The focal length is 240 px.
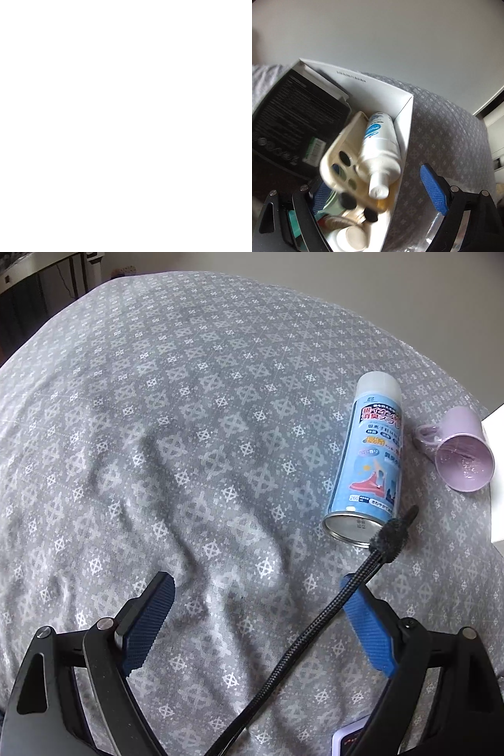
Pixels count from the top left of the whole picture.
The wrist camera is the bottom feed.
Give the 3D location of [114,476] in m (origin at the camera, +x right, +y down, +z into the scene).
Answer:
(-0.100, -0.020, 0.152)

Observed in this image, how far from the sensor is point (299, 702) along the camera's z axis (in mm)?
118

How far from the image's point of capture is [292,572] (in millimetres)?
152

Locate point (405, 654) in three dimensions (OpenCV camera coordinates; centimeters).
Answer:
(4.6, 4.5, 5.0)

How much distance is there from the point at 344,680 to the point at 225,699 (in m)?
0.09

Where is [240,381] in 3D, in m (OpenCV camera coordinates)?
(-0.011, -0.115, 0.203)

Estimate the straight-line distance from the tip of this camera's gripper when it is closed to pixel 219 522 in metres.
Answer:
0.04

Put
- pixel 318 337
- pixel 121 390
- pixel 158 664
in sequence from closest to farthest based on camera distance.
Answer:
pixel 158 664, pixel 121 390, pixel 318 337

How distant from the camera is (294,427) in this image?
195 millimetres

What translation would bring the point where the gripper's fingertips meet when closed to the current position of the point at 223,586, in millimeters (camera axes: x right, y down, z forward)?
(-19, 14, 12)

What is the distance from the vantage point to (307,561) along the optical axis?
0.16 m

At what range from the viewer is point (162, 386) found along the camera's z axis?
0.19m

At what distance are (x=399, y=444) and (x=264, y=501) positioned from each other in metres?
0.11

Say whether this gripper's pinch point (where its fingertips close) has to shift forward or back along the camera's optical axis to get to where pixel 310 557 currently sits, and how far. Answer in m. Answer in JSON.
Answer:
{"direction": "forward", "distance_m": 0.029}

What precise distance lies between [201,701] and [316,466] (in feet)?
0.63

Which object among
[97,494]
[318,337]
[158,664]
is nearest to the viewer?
[158,664]

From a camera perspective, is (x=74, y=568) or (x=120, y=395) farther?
(x=120, y=395)

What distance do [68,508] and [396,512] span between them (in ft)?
0.75

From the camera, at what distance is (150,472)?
157 millimetres

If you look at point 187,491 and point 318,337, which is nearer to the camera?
point 187,491

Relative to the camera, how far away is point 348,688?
126mm

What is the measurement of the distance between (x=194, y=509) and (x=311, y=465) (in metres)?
0.10

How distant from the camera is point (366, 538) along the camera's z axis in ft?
0.51

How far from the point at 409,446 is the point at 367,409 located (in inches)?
4.22

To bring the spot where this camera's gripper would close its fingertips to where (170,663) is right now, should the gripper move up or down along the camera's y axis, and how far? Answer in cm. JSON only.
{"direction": "down", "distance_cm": 6.1}

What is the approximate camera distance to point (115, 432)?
0.16m

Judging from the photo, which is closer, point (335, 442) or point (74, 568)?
point (74, 568)
